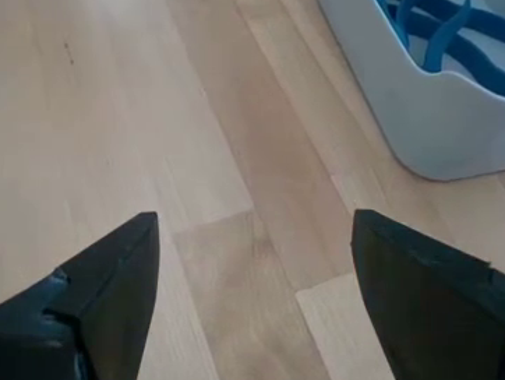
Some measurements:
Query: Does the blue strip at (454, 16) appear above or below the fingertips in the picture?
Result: above
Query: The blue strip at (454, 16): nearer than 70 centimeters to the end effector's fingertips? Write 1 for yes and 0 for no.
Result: 1
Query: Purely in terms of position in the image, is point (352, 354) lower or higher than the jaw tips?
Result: lower
